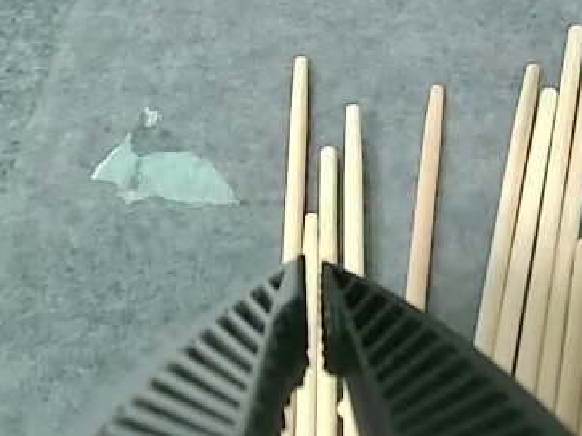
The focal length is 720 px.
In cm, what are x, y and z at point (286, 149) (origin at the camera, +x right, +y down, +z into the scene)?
(-0.2, -2.2, 23.3)

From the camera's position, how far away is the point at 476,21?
0.237 m

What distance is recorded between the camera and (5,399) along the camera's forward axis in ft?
0.726

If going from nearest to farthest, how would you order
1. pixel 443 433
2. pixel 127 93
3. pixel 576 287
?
pixel 443 433, pixel 576 287, pixel 127 93

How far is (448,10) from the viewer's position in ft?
0.791

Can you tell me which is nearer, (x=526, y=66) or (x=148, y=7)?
(x=526, y=66)

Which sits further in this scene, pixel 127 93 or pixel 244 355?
pixel 127 93

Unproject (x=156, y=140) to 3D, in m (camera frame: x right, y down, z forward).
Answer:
(-0.045, -0.026, 0.246)

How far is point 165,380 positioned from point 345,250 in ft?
0.383

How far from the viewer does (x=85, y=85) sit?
262 mm

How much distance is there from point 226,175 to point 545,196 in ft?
0.326

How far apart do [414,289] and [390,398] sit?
111mm

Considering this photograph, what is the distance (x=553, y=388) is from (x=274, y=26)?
5.96 inches

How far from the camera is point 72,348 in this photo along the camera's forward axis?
222 millimetres

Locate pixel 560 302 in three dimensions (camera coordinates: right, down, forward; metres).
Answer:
(0.072, 0.023, 0.189)

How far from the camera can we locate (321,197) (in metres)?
0.222

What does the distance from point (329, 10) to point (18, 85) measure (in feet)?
0.376

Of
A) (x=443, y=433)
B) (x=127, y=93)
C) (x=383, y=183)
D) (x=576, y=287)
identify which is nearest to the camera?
(x=443, y=433)

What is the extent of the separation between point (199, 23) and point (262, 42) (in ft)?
0.086

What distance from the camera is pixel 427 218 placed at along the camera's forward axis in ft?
0.692

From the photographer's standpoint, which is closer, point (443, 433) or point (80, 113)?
point (443, 433)

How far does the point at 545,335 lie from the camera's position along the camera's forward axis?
0.609ft

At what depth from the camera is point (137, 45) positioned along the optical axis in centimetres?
26.4
